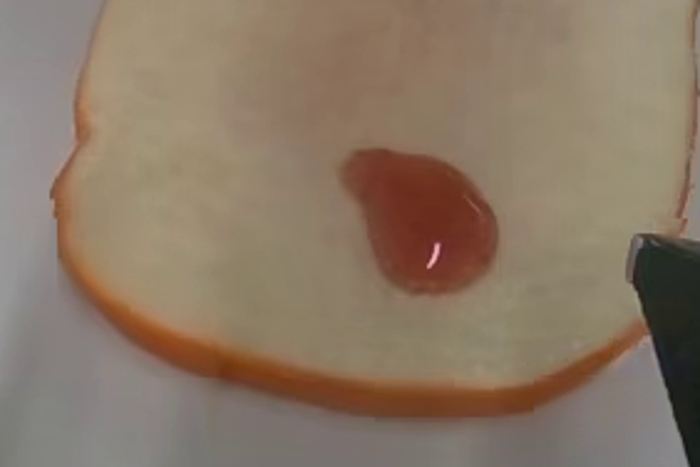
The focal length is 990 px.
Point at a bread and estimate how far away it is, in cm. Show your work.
Position in the image: (465, 31)
Edge pixels: (84, 64), (695, 118)
Apparent size = sqrt((695 - 84)**2 + (118 - 64)**2) = 613 px
Physical size ~ 10.4 cm
Depth = focal length * physical size / apparent size = 990 * 10.4 / 613 = 16.8 cm
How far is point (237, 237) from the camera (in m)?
0.156
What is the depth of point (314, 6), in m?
0.176
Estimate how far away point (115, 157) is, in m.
0.165
